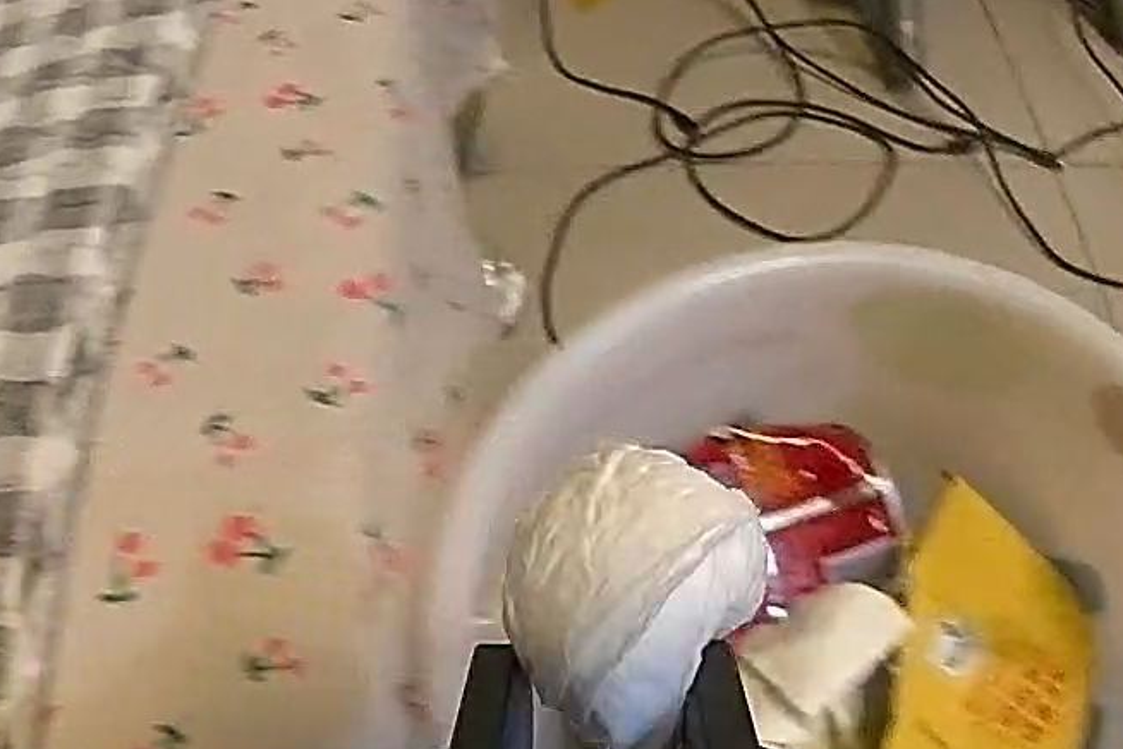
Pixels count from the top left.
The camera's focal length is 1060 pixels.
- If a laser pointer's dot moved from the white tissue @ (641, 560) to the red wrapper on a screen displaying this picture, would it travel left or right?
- Right.
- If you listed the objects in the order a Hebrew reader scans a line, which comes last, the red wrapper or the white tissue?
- The white tissue.
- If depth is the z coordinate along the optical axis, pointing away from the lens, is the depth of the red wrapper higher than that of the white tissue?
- Yes.
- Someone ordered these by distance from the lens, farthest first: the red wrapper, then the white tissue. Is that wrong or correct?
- Correct.
